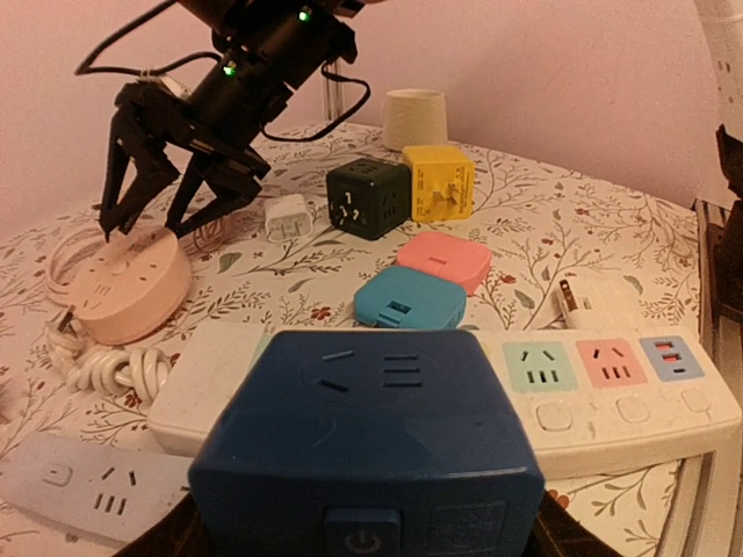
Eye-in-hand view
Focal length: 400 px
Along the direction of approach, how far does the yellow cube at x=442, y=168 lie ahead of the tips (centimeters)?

~29.1cm

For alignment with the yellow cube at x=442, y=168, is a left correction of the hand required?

No

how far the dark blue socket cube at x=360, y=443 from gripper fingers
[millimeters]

~43mm

